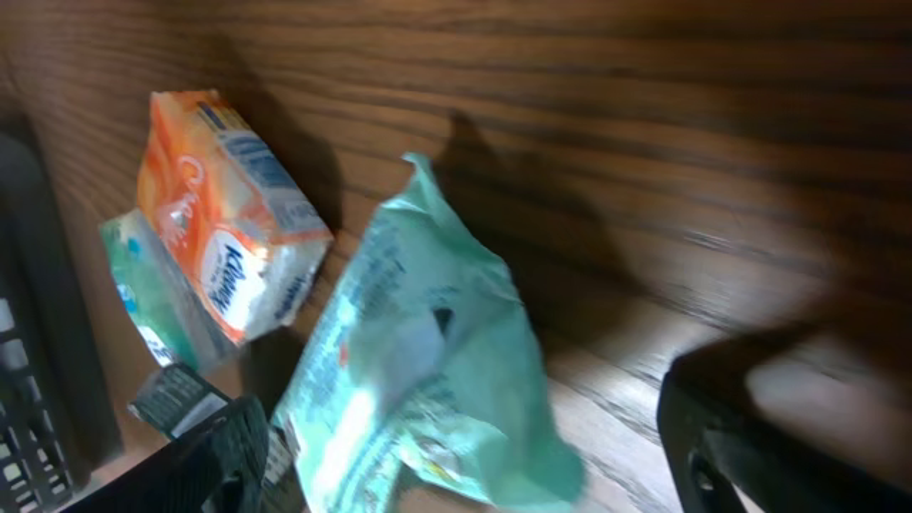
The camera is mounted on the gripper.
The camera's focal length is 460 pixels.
which of the orange tissue pack at <235, 221> and the teal packet at <413, 408> does the camera see from farther away
Answer: the orange tissue pack
What is the direct line distance between the orange tissue pack at <235, 221> and the teal packet at <413, 408> (m)?
Answer: around 0.076 meters
How long does the orange tissue pack at <235, 221> measure from end to end (m)?
Answer: around 0.082 meters
